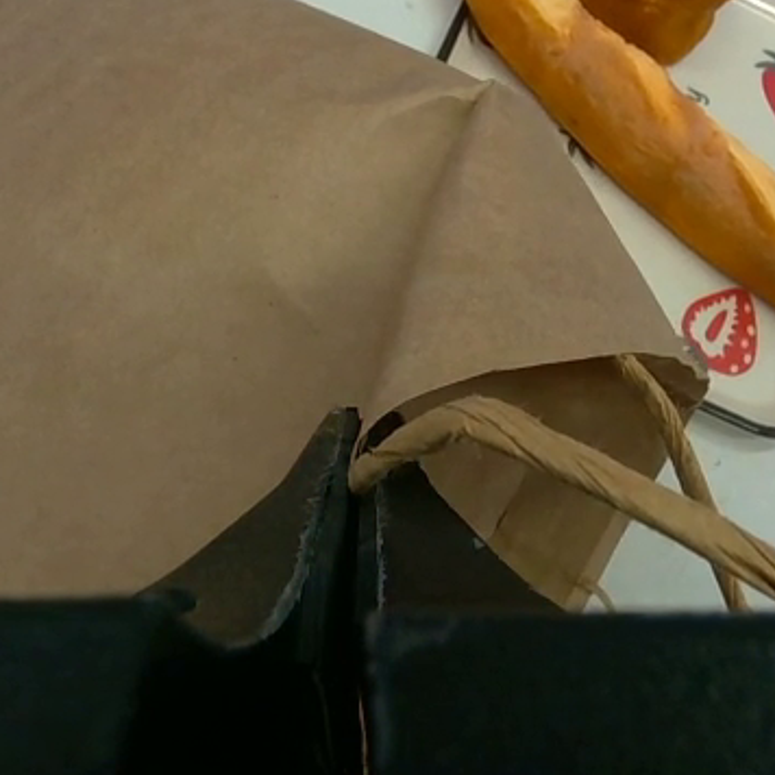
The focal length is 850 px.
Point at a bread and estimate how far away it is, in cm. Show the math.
Position in the image: (601, 90)
Edge pixels: (598, 164), (672, 84)
Size in pixels = √((672 - 598)² + (164 - 84)²) = 109 px
Actual size ≈ 6.0 cm
Depth = focal length · actual size / size in pixels = 850 · 6.0 / 109 = 46.8 cm
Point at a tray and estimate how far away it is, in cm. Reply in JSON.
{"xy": [771, 68], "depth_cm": 58.5}
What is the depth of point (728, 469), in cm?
43.3
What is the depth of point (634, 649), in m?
0.033
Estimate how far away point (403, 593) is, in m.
0.074
